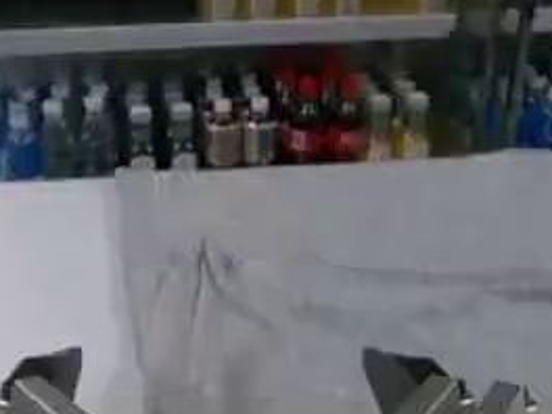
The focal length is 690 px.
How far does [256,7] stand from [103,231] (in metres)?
0.847

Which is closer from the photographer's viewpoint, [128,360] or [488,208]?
[128,360]

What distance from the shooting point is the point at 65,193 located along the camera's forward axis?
42.0 centimetres

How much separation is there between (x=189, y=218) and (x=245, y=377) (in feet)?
0.448

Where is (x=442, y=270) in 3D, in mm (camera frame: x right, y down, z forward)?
(82, 32, 363)

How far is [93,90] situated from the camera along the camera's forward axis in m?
1.219

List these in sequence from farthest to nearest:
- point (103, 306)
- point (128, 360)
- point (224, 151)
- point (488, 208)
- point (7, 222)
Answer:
point (224, 151)
point (488, 208)
point (7, 222)
point (103, 306)
point (128, 360)

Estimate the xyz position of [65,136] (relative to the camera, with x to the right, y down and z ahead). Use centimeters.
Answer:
(-36.7, -12.1, 116.1)

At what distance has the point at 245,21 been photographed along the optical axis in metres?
1.139

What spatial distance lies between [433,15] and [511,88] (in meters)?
0.179

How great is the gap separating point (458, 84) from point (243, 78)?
0.391 meters

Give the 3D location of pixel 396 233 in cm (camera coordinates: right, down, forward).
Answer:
(6.5, 1.4, 39.6)

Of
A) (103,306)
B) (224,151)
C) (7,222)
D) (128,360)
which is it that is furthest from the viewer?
(224,151)

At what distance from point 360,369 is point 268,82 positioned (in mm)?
1079

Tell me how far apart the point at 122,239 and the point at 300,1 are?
877 millimetres

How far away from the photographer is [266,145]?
1250 millimetres

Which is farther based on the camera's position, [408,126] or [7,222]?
[408,126]

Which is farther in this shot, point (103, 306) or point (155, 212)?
point (155, 212)

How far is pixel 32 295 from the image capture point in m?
0.324

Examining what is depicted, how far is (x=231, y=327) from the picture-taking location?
1.024 feet

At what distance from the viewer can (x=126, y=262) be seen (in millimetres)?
355

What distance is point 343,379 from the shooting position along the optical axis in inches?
11.28

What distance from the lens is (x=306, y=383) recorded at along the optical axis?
0.282 meters
